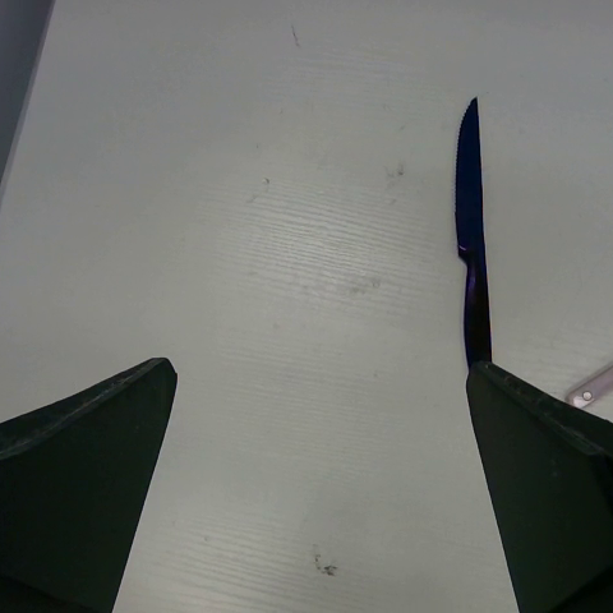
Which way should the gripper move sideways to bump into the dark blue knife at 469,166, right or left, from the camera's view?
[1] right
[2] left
[1] right
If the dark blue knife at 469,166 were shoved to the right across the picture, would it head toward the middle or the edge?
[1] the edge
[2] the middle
[1] the edge
